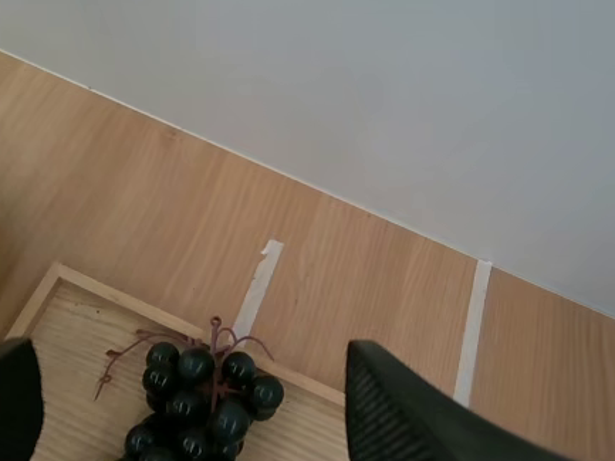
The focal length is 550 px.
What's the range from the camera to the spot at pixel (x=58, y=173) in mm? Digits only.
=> 393
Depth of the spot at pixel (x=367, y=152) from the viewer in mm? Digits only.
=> 395
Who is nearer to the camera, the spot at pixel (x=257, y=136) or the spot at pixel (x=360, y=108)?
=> spot at pixel (x=360, y=108)
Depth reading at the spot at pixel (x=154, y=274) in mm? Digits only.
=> 381
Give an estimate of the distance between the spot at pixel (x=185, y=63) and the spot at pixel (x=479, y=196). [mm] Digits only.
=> 226
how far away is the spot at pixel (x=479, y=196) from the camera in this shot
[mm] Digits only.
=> 398
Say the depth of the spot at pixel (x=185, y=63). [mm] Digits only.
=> 373
